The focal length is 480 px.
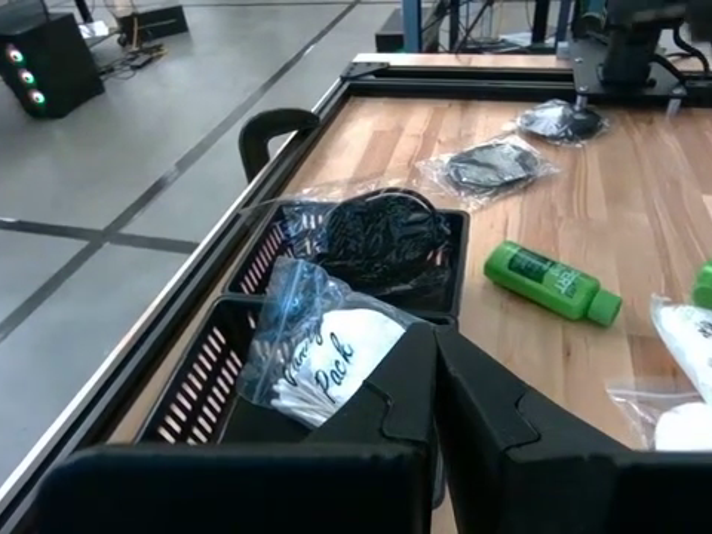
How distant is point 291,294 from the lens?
0.991 ft

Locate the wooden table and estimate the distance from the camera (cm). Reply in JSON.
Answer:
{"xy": [651, 208], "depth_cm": 43.8}

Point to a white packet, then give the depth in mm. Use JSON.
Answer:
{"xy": [321, 344], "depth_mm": 288}

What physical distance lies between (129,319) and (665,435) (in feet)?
5.92

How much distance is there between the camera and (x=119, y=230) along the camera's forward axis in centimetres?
226.2

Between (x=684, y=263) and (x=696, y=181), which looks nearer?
(x=684, y=263)

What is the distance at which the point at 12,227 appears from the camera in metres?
2.37

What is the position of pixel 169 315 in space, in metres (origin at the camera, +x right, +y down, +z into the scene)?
(-0.140, 0.037, 0.371)

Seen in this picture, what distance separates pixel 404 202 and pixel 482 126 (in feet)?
0.98

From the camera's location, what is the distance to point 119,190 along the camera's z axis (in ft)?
8.40

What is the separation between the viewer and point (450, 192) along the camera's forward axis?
1.609 feet

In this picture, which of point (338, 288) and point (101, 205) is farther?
point (101, 205)

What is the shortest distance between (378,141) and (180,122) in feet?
9.62

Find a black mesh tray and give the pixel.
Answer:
(229, 364)

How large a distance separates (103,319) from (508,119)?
5.459 ft

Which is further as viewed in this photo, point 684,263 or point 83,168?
point 83,168

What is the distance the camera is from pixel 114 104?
3.53 metres

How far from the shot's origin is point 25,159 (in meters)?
2.99

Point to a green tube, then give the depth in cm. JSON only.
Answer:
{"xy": [548, 282], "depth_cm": 34.7}

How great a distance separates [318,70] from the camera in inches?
143.18

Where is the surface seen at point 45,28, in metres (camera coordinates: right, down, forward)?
(-2.063, -1.585, 3.311)
